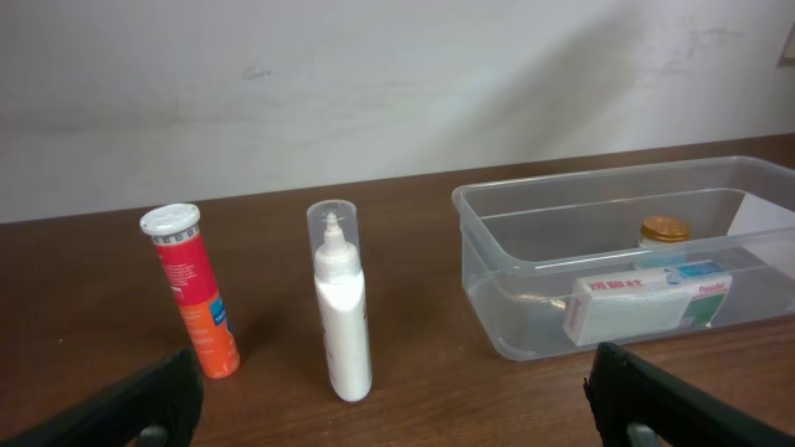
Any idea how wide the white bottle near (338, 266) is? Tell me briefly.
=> The breadth of the white bottle near (338, 266) is about 2.8 cm.
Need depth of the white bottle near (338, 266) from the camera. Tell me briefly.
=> In camera coordinates, the white bottle near (338, 266) has a depth of 23.9 cm.
